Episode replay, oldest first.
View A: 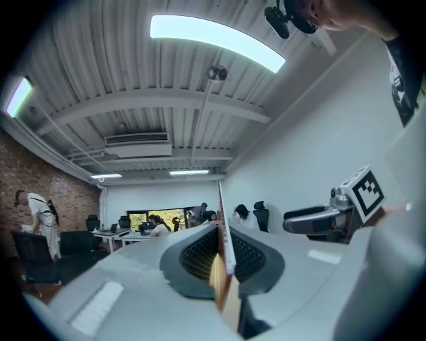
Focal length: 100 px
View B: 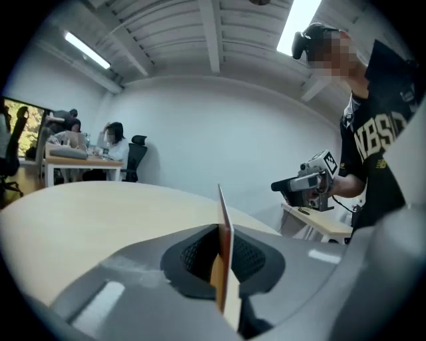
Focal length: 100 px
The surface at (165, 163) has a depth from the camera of 5 ft.
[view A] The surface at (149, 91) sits 3 ft from the camera.
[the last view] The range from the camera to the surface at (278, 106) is 5 ft.
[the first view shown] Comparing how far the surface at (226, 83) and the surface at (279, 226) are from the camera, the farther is the surface at (279, 226).
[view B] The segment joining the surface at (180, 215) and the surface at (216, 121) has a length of 5 ft.
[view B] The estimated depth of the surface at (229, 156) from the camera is 5 ft.
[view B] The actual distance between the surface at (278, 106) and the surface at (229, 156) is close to 4 ft.
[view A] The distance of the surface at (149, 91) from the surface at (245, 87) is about 5 ft.
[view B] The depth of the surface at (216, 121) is 5 ft.
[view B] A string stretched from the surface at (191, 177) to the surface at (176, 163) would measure 1 ft.
